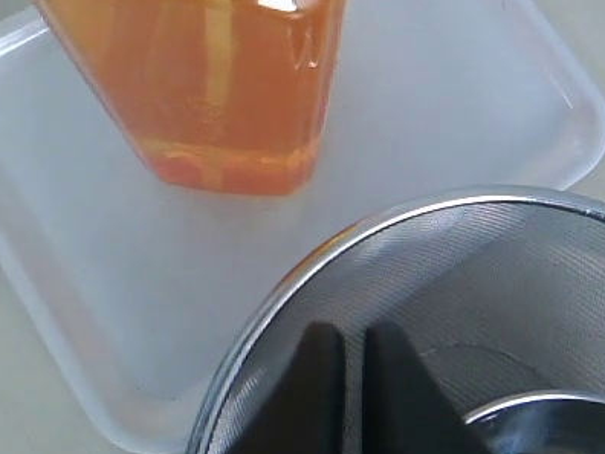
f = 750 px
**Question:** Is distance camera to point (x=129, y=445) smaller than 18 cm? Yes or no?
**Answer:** no

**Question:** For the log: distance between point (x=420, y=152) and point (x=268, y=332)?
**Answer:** 11.9 cm

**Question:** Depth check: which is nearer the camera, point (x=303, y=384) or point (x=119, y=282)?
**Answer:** point (x=303, y=384)

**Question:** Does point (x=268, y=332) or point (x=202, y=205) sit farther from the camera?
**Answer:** point (x=202, y=205)

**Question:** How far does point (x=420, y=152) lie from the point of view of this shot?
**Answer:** 34.5 cm

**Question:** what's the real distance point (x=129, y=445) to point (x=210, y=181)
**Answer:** 11.0 cm

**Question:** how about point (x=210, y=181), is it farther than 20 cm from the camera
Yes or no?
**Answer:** yes

